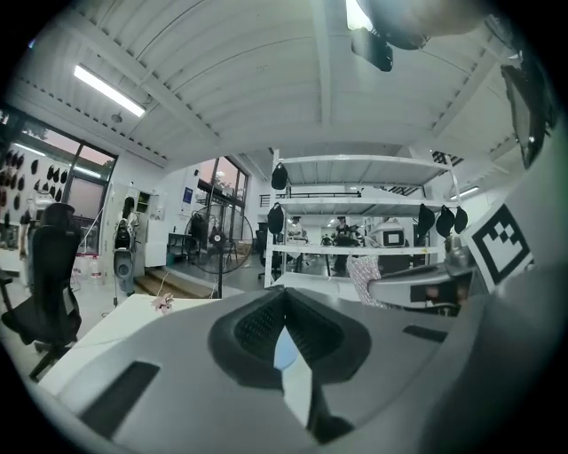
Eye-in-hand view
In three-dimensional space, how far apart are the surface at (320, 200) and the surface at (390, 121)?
5.9 ft
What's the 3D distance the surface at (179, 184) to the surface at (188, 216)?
3.1 ft
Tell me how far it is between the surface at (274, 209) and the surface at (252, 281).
5.8 ft
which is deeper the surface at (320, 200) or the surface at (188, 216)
the surface at (188, 216)
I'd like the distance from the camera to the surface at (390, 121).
4.3 ft
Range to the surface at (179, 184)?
10.1 ft
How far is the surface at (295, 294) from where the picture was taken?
0.3 ft
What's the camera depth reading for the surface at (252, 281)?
7.6 ft
